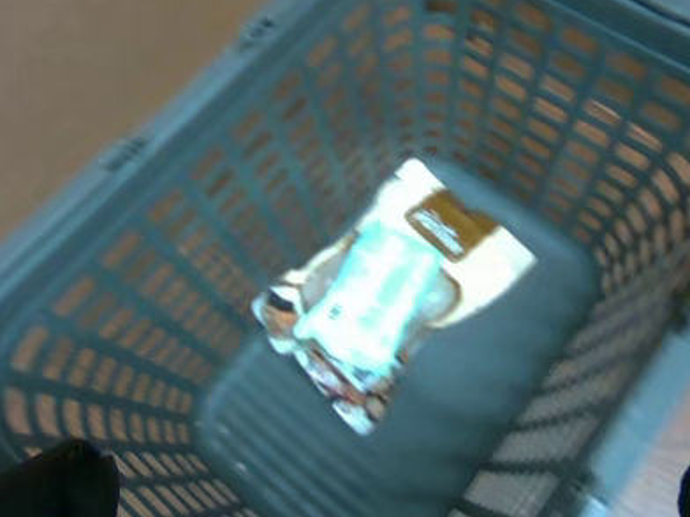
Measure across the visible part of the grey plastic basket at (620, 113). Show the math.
Actual size ≈ 30.1 cm
Opposite edges: (143, 126), (645, 448)
Apparent size = √((645 − 143)² + (448 − 126)²) = 596 px
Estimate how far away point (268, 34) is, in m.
0.342
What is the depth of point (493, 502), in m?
0.349
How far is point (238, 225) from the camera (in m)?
0.417
